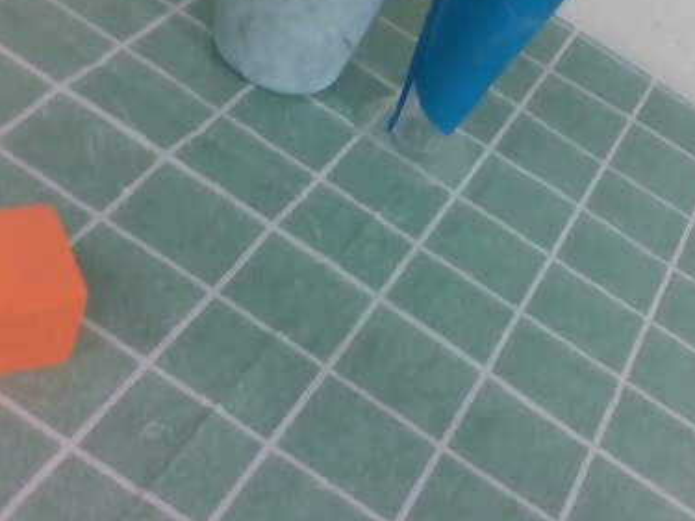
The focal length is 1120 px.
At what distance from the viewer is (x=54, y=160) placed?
413mm

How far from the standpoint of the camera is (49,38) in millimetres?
454

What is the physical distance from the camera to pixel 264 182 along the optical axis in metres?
0.45

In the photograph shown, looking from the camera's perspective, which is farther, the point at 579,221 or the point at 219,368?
the point at 579,221

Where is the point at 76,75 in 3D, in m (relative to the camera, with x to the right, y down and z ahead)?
(-0.107, -0.073, 0.446)

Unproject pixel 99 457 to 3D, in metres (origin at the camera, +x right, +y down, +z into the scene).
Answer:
(-0.075, 0.060, 0.343)

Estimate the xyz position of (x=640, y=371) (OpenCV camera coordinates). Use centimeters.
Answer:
(12.0, 4.6, 45.6)

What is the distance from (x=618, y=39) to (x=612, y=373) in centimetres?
23.2

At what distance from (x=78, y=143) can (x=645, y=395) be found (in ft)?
0.80

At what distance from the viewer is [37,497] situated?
1.077ft

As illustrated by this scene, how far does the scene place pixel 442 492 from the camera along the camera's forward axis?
1.249ft

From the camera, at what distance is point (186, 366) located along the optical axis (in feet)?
1.23

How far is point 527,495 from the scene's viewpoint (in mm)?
393

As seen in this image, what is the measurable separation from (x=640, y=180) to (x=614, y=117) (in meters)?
0.04

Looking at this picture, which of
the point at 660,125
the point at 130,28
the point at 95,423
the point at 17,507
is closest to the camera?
the point at 17,507

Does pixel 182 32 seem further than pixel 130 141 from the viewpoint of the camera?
Yes

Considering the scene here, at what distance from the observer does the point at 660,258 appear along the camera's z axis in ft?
1.67

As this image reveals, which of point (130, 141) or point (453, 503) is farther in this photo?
point (130, 141)

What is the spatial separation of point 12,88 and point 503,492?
236mm

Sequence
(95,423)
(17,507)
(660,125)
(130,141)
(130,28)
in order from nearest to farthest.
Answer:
(17,507) < (95,423) < (130,141) < (130,28) < (660,125)

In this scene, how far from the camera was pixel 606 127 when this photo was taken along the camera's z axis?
0.56 meters

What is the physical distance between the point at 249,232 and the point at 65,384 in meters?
0.10

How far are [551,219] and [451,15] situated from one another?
11.2 centimetres
